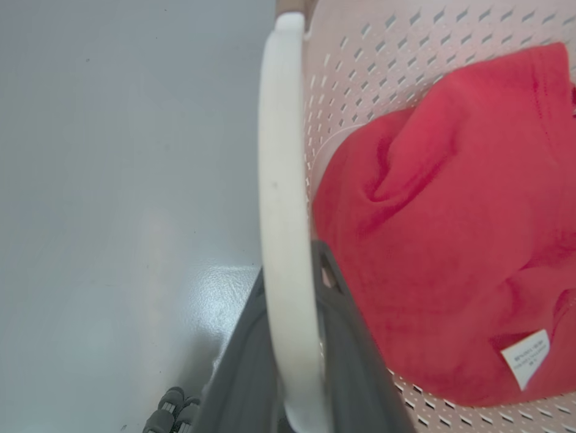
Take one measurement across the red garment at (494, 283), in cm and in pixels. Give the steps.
Physical size: about 16.8 cm
Endpoints: (447, 75), (522, 401)
Apparent size = sqrt((522 - 447)^2 + (401 - 75)^2) = 335 px
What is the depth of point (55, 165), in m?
0.30
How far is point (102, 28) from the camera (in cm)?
32.4
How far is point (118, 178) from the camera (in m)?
0.31
